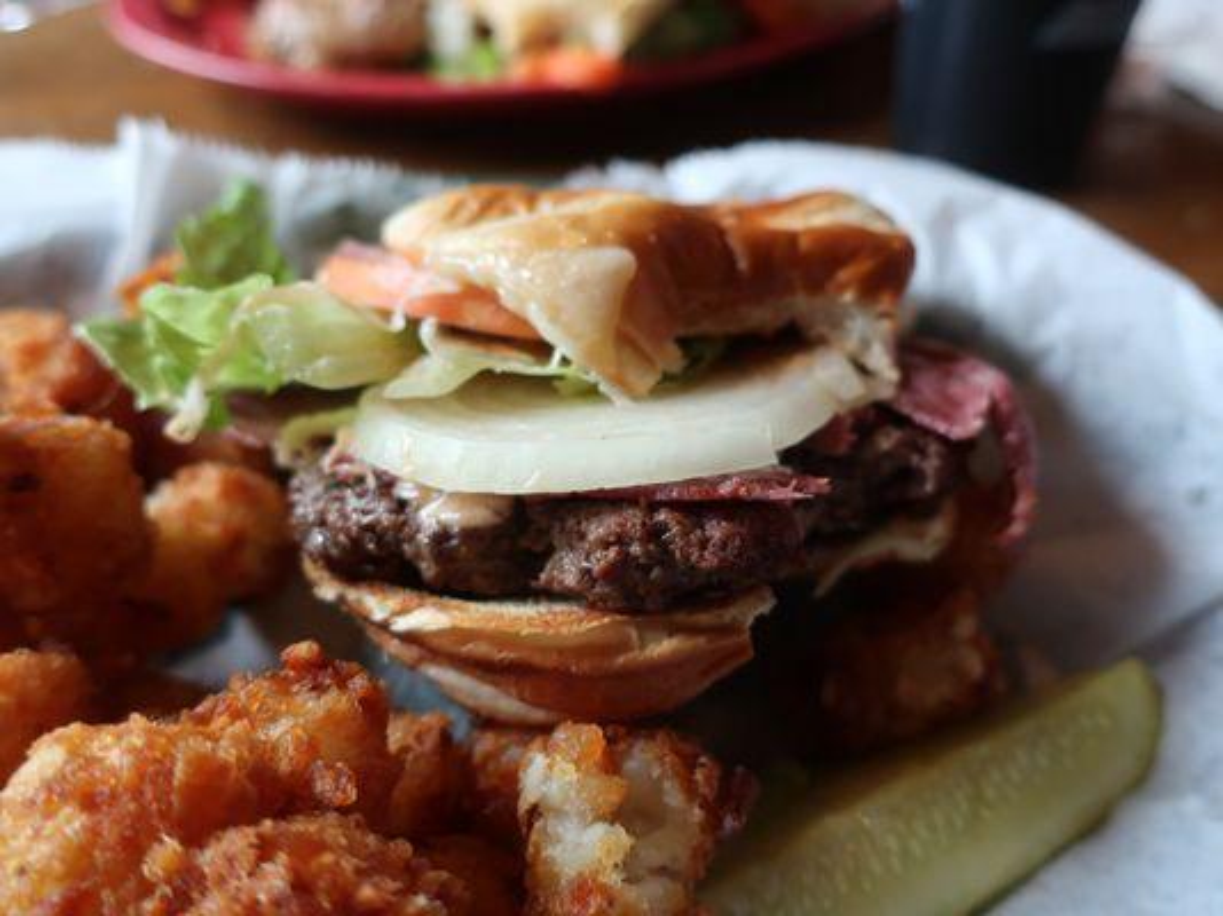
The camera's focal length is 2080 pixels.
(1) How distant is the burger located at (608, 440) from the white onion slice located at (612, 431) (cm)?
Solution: 0.3 centimeters
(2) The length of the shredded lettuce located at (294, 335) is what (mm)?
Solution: 108 millimeters
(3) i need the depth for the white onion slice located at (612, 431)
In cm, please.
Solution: 33.0 centimeters
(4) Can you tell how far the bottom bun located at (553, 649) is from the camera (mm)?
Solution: 326 millimeters
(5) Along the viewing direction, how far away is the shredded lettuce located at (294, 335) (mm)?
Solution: 354 millimeters
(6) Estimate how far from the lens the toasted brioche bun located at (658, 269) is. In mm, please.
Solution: 344 millimeters
